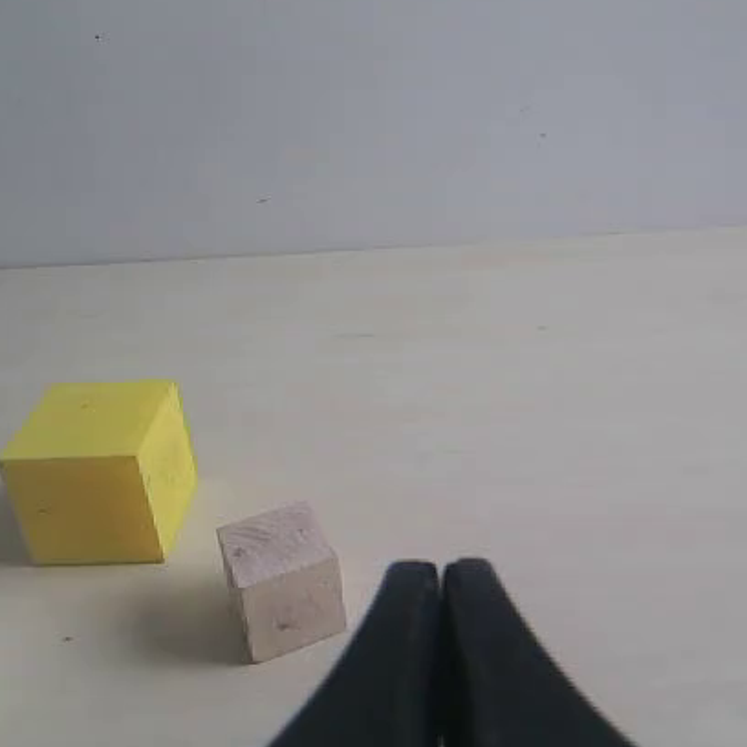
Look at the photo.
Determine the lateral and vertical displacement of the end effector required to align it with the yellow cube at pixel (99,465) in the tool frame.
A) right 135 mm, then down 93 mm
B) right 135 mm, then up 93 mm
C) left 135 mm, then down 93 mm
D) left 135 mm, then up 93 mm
C

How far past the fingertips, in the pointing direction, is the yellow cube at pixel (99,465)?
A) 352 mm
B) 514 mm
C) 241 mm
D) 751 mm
C

